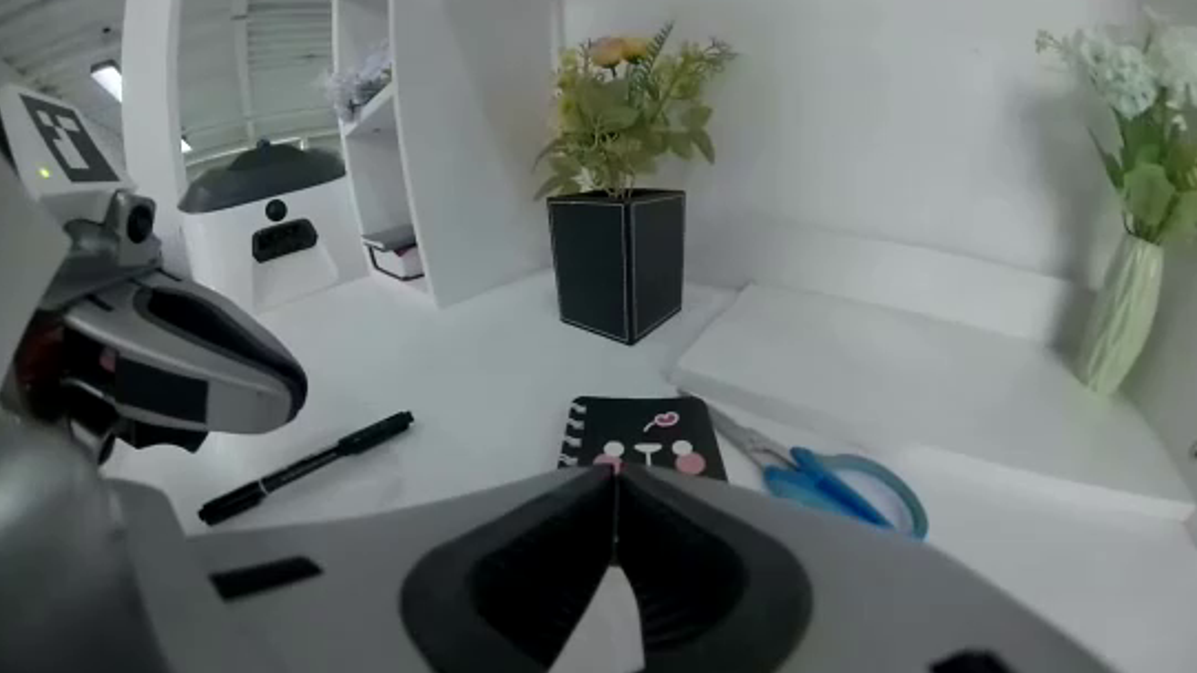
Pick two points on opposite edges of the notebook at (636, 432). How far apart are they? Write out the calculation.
Real span ≈ 8.1 cm
Endpoints: (564, 427), (714, 438)
Apparent span = √((714 − 564)² + (438 − 427)²) = 150 px
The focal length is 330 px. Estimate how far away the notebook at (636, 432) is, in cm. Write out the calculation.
Depth = focal length × real span / apparent span = 330 × 8.1 / 150 = 17.8 cm
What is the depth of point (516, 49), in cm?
36.2
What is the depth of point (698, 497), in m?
0.08
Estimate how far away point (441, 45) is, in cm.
28.8
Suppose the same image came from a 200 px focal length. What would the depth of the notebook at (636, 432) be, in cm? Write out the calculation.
Depth = focal length × real span / apparent span = 200 × 8.1 / 150 = 10.8 cm
